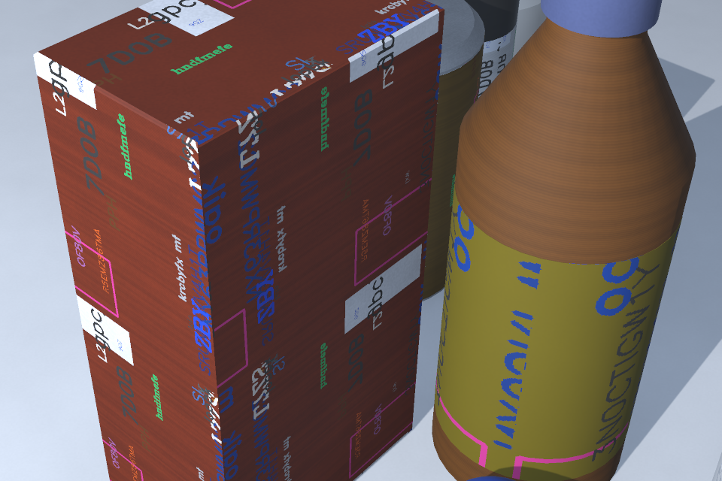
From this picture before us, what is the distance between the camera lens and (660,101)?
0.296 metres

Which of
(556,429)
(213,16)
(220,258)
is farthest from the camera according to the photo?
(556,429)

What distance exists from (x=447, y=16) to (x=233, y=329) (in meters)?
0.166

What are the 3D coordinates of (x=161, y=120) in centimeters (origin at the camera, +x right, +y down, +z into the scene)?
(-4.4, -2.6, 24.9)

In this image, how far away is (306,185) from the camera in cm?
28.0

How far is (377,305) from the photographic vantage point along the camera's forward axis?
336 millimetres

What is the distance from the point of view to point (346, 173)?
292 mm

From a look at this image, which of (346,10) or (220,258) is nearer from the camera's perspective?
(220,258)

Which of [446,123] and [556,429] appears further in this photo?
[446,123]

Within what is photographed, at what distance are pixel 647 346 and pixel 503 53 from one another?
0.512 feet

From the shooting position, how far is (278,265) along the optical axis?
28.7 cm

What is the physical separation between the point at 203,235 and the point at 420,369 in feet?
0.583

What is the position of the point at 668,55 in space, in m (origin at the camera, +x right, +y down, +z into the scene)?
(0.162, -0.097, 0.602)

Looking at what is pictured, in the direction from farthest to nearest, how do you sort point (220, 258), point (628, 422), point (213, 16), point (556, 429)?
point (628, 422), point (556, 429), point (213, 16), point (220, 258)

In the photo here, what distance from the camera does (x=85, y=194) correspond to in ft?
0.943

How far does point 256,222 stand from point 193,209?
2.0 cm

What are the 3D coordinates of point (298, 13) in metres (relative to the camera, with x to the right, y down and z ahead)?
(-0.016, -0.057, 0.288)

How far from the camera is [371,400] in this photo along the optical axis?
0.361 m

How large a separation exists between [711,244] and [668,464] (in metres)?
0.126

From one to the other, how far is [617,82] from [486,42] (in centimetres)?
16.4

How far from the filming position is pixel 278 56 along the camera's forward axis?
0.892ft

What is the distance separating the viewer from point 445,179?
410 mm
